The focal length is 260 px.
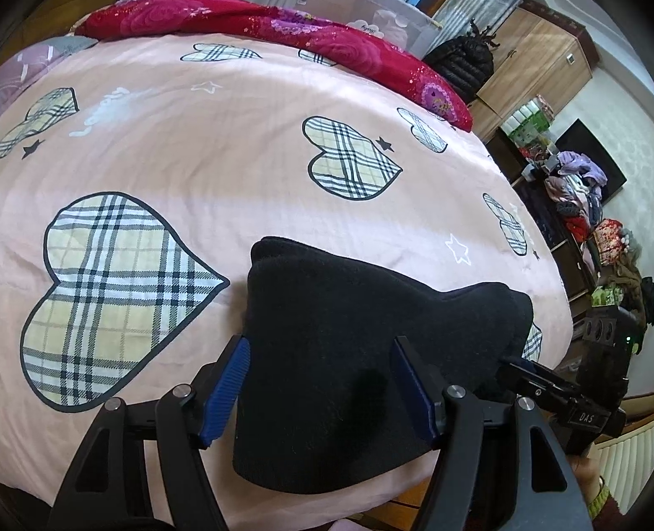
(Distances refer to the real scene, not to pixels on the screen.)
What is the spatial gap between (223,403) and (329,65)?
898 mm

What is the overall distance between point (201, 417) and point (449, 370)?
137 millimetres

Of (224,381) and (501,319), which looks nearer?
(224,381)

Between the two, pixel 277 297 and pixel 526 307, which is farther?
pixel 526 307

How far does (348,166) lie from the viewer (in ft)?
1.197

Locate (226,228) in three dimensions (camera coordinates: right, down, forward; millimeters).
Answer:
(-94, -35, 228)

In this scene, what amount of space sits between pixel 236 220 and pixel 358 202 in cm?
16.2

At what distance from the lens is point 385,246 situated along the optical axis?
11.95 inches

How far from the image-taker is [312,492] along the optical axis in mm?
92

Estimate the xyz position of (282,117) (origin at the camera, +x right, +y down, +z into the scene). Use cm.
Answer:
(-7.0, -24.1, 36.6)

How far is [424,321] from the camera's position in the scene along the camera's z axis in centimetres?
15.5

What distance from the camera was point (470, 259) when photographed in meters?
0.383

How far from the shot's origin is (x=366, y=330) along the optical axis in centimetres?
14.4

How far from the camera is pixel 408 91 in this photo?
756mm

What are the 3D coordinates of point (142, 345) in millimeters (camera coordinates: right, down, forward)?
(-129, 56, 140)

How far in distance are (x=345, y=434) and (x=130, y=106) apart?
1.522ft

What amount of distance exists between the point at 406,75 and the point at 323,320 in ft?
3.180

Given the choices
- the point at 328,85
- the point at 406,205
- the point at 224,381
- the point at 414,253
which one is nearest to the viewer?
the point at 224,381

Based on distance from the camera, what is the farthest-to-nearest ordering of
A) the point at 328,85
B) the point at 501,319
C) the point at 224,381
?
1. the point at 328,85
2. the point at 501,319
3. the point at 224,381

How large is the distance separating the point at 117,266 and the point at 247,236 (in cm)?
12.5

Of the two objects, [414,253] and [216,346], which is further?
[414,253]

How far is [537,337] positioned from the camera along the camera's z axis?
0.389 m

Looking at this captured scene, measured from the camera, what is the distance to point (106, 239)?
6.51 inches
